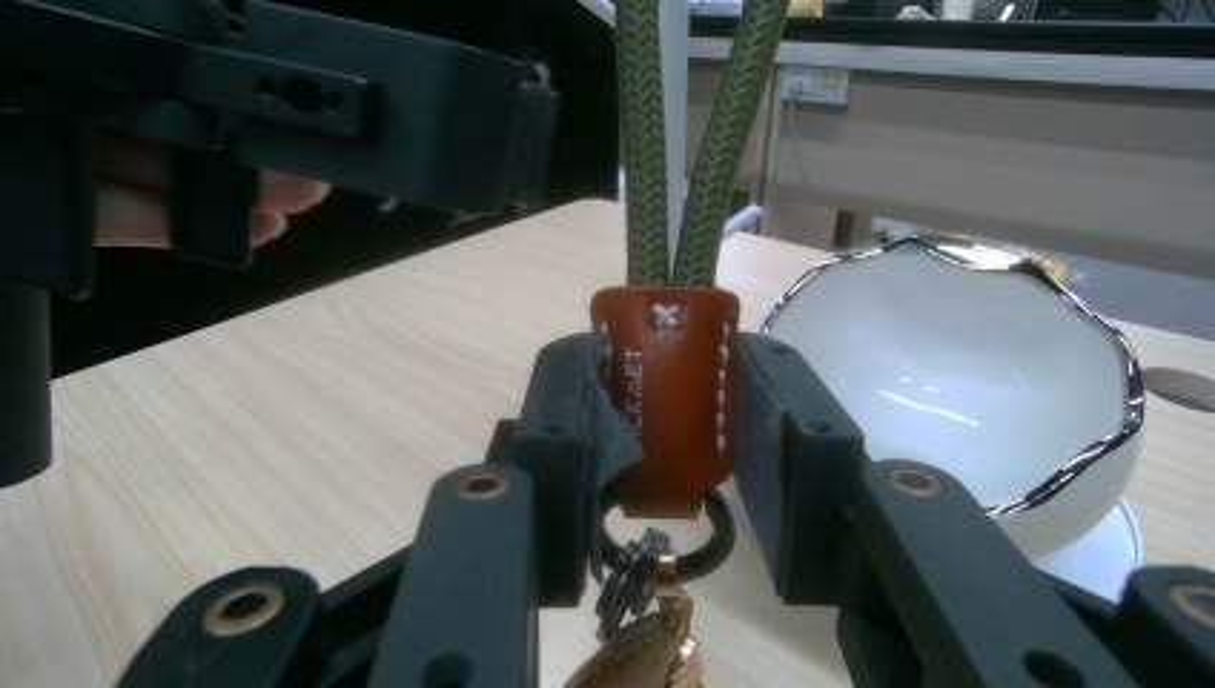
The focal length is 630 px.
the brown leather tag is the destination; in depth from the camera, the bowl at [975, 368] goes closer
To be horizontally centred in the photo, the bowl at [975, 368] would need to move left.
Taking the brown leather tag as reference, the bowl at [975, 368] appears on the right side in the photo.
